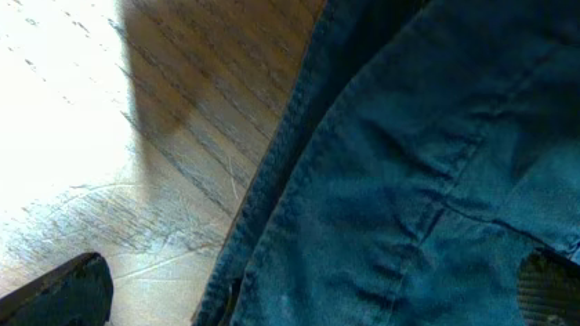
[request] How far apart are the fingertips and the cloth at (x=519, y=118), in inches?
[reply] 3.3 inches.
